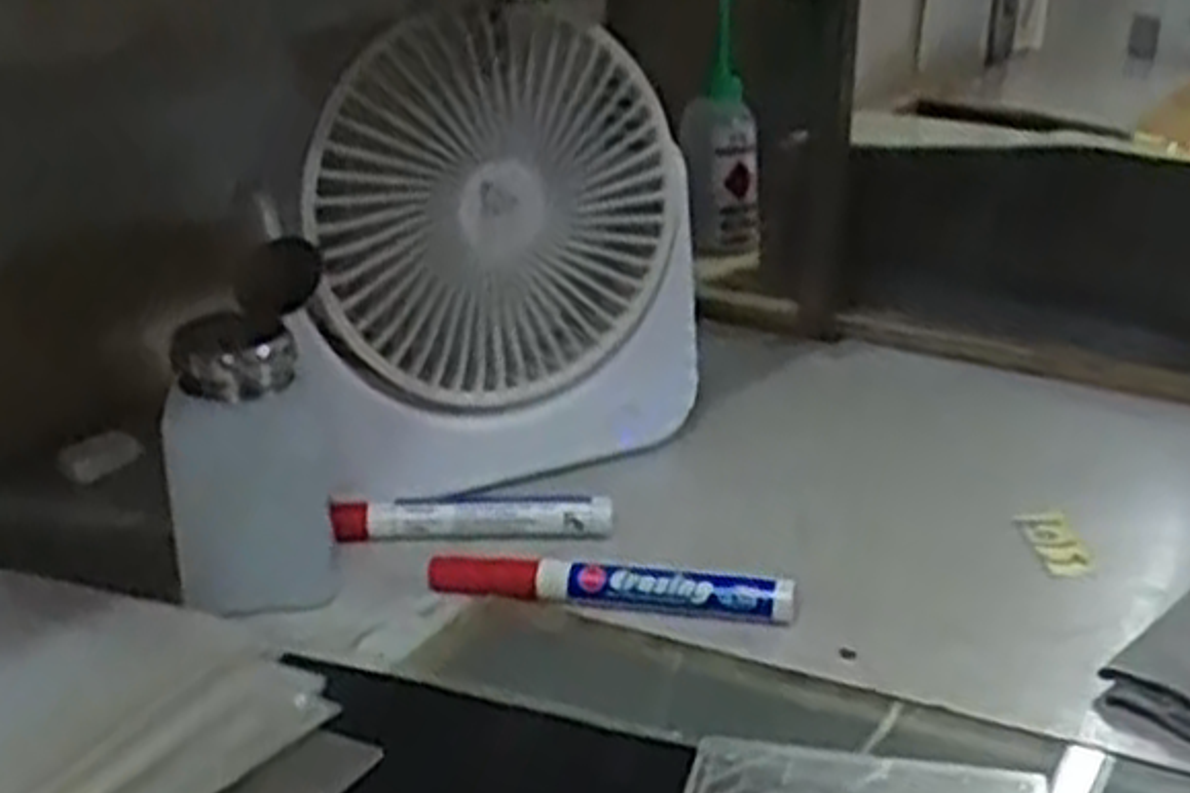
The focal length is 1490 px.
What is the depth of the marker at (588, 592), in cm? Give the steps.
Opposite edges: (426, 569), (794, 603)
True span parallel to the image plane ≈ 14.0 cm
Span in pixels = √((794 − 426)² + (603 − 569)²) = 370 px
Distance from the camera = focal length × true span ÷ span in pixels = 1490 × 14.0 ÷ 370 = 56.4 cm
